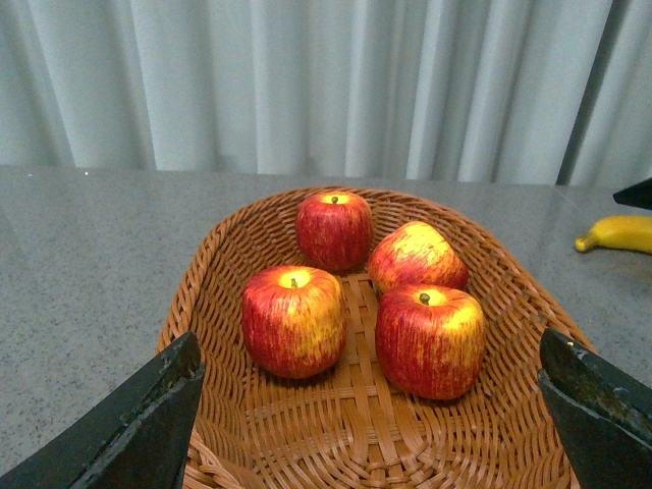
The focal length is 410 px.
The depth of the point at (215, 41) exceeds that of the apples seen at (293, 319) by 37 centimetres.
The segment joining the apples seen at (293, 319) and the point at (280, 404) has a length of 6 centimetres.
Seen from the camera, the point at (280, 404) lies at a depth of 25 centimetres.
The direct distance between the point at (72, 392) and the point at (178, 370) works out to 24 centimetres.
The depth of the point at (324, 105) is 64 centimetres.
